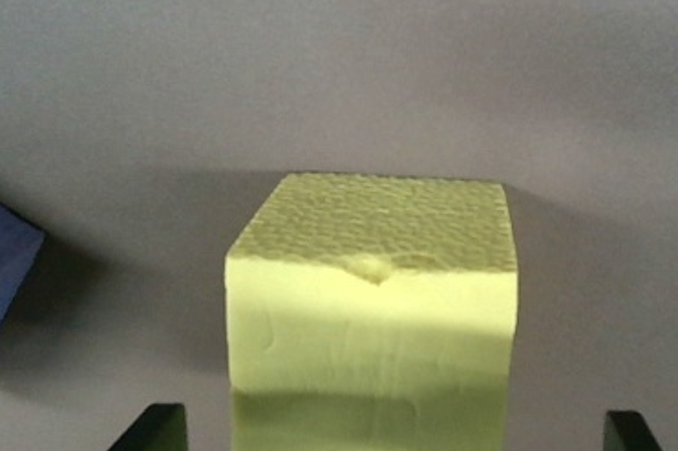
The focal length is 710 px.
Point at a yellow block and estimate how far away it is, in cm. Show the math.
Position in the image: (371, 346)
Edges: (226, 339), (511, 355)
Size in the image = sqrt((511 - 226)^2 + (355 - 339)^2) = 285 px
Actual size ≈ 5.8 cm
Depth = focal length * actual size / size in the image = 710 * 5.8 / 285 = 14.4 cm
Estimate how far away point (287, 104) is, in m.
0.189
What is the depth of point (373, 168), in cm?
19.4
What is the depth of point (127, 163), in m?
0.195
